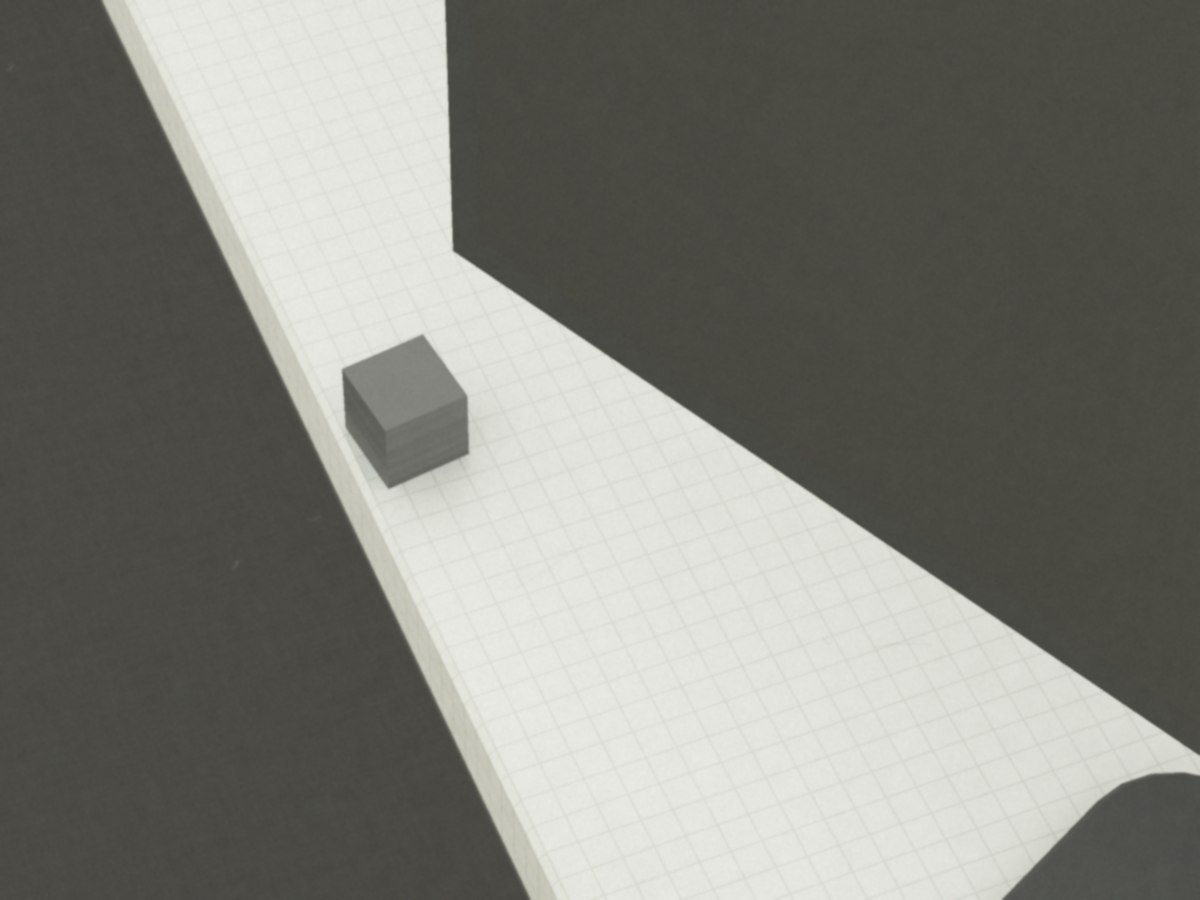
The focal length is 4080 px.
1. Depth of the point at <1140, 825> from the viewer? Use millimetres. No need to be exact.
approximately 972mm
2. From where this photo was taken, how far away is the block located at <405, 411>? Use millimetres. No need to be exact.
approximately 1033mm
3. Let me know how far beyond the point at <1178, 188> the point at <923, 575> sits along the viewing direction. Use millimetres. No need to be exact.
approximately 319mm
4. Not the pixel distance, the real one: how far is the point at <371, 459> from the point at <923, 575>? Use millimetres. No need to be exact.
approximately 145mm
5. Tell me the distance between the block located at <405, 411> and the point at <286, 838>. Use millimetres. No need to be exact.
approximately 812mm
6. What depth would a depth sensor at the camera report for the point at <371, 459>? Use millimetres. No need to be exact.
approximately 1050mm
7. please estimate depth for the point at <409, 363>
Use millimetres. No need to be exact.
approximately 1043mm
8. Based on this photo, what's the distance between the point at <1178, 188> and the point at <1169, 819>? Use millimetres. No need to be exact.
approximately 296mm
